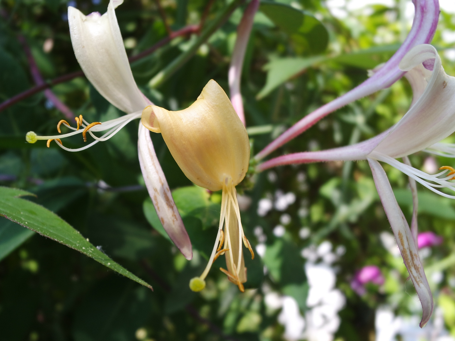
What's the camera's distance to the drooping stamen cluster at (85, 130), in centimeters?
7.4 centimeters.
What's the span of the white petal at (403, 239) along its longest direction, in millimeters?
24 millimeters.
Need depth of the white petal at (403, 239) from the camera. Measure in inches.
2.7 inches.
